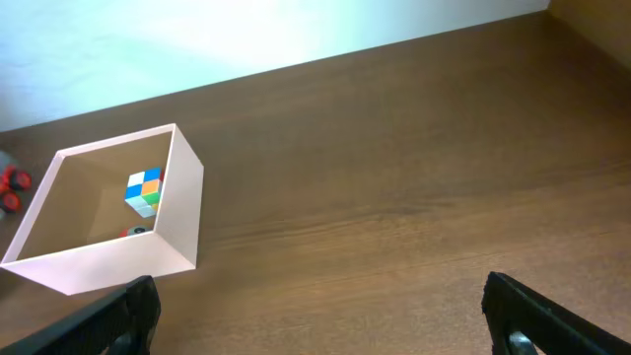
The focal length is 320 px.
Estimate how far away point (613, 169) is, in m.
0.422
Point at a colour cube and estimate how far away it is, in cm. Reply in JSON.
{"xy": [143, 183], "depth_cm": 47.3}
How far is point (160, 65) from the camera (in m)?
0.669
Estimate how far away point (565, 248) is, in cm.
36.8
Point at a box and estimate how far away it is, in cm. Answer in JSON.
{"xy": [69, 252], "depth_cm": 35.7}
